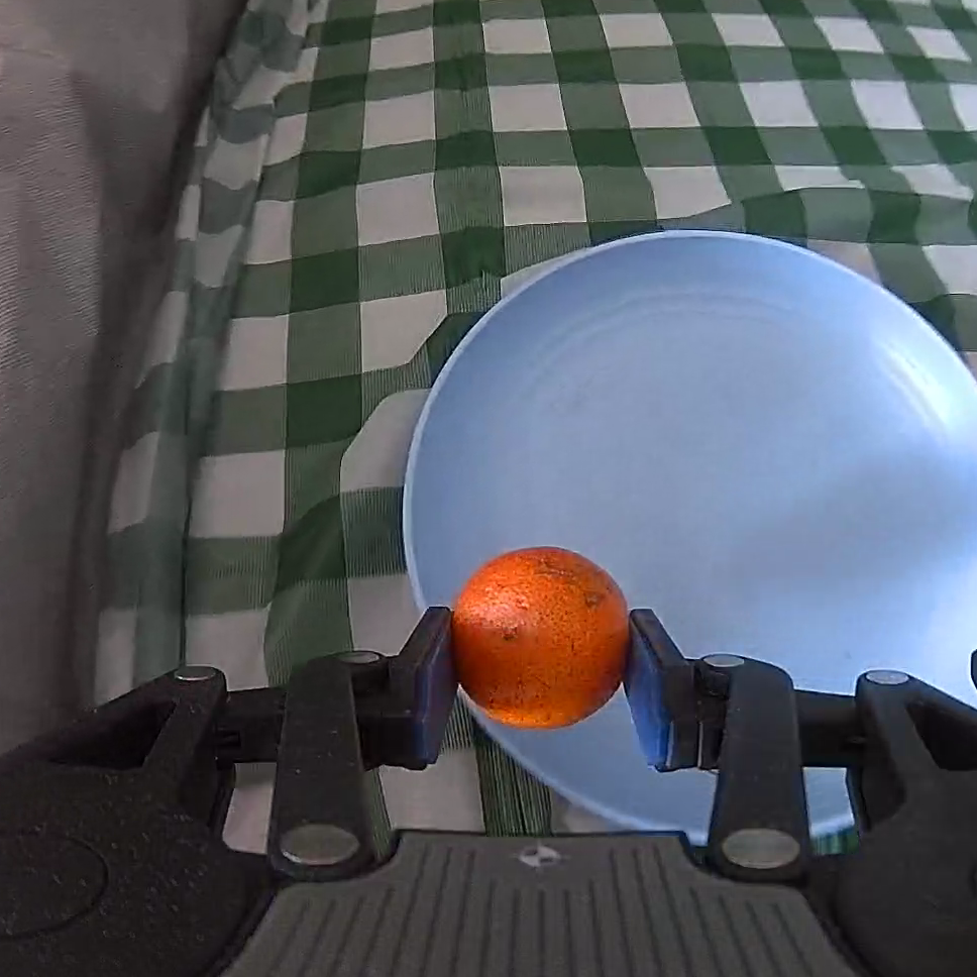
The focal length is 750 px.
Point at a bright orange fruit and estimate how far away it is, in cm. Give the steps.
Position in the image: (541, 620)
Endpoints: (540, 547), (540, 727)
Span in the image = 727 - 547 = 180 px
True span ≈ 3.4 cm
Depth = focal length × true span / span in the image = 750 × 3.4 / 180 = 14.2 cm
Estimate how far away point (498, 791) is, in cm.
19.9
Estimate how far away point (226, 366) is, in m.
0.26
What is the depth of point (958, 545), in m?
0.22
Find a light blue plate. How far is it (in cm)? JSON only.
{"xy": [715, 415], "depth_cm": 24.6}
